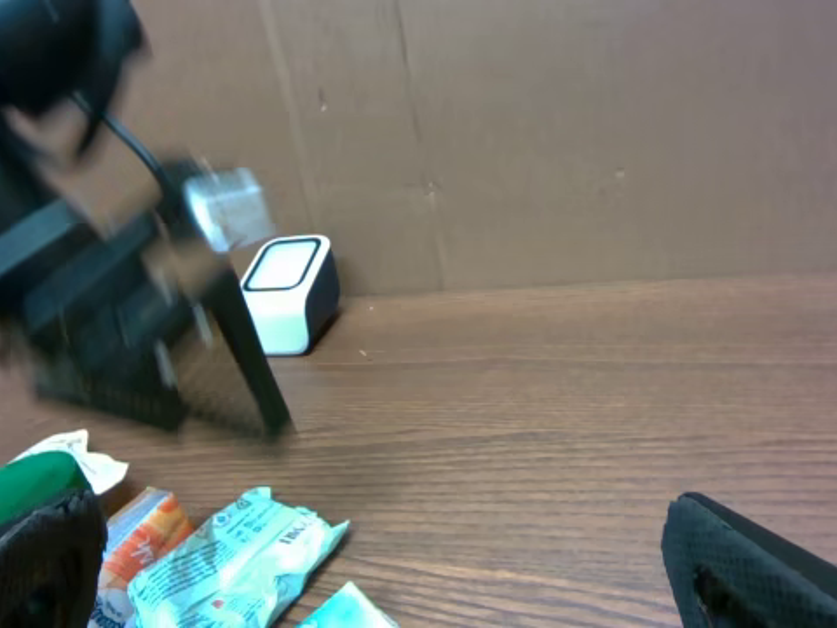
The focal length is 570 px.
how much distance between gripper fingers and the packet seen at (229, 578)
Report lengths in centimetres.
The Euclidean distance from the gripper fingertips to the packet seen at (229, 578) is 25.1 centimetres.
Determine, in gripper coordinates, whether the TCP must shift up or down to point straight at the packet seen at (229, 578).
For pointing at the packet seen at (229, 578), the required vertical shift in the gripper's frame is down.
